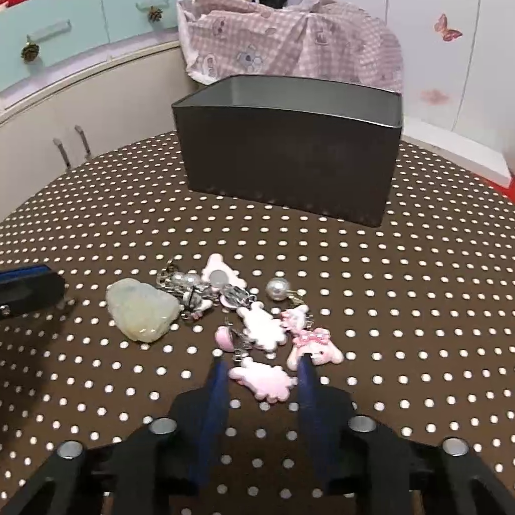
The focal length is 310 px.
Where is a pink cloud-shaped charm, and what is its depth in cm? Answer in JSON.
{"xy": [269, 381], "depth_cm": 12.2}
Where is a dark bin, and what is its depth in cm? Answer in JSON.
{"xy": [308, 144], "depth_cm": 16.0}
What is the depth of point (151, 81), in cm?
74.4
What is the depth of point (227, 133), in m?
0.173
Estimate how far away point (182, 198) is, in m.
0.216
